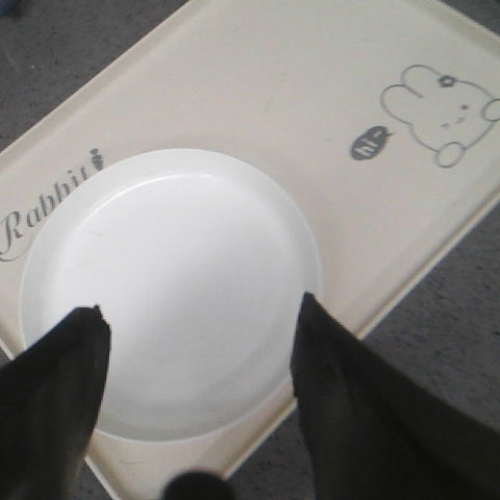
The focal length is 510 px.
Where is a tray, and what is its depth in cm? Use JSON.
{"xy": [385, 111], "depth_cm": 35.6}
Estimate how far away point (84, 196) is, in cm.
33.9
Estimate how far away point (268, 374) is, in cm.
28.9
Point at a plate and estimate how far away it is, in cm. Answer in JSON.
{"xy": [194, 252], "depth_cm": 32.8}
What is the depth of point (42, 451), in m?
0.085
